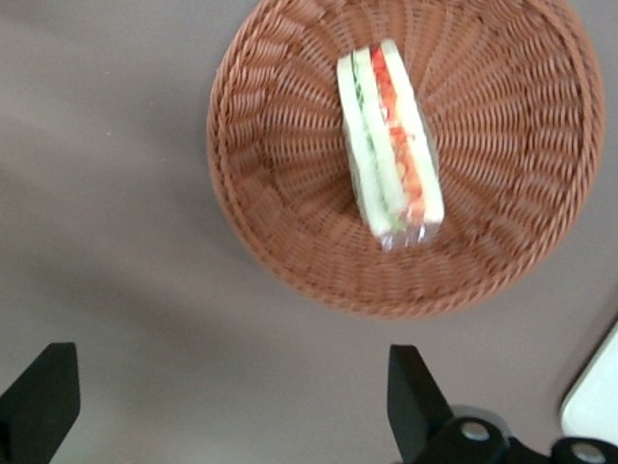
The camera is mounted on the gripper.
Measured against the claw, the round reddish-brown woven basket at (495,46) lies right.
Along where the gripper points, the separation between its tips and the round reddish-brown woven basket is 27.1 cm.
